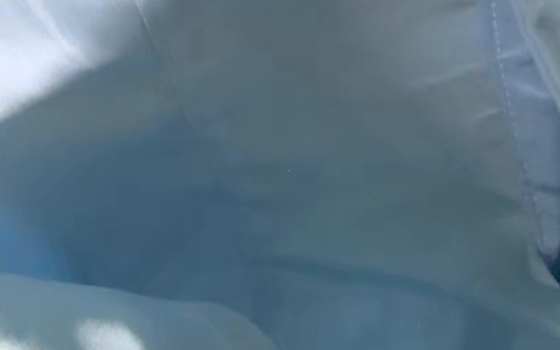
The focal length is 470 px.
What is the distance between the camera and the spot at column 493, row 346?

19.7 cm

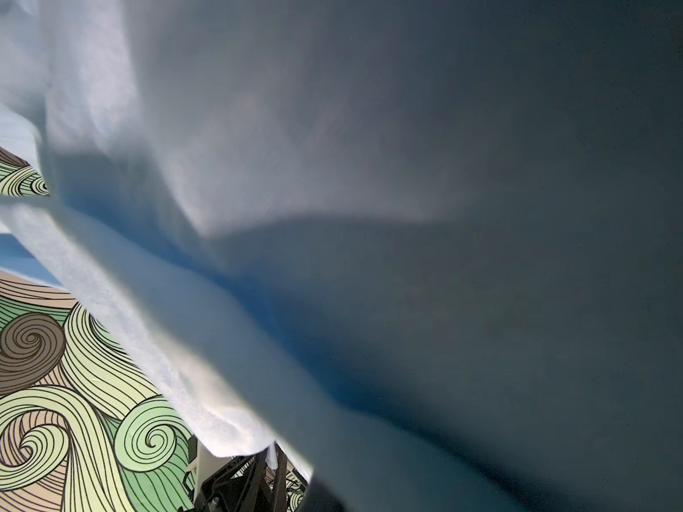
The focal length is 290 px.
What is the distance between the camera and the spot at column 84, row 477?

63.4 cm

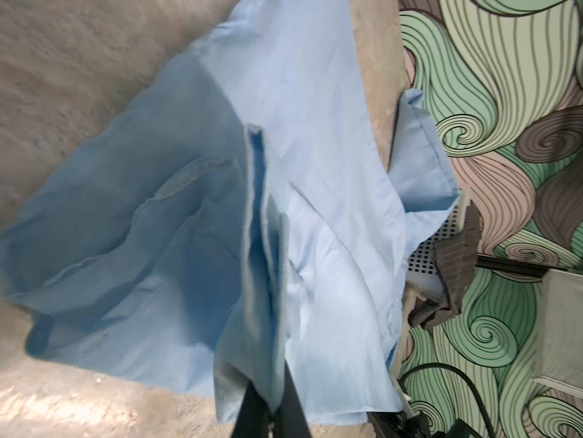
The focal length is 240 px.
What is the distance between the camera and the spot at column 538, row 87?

47.6 cm

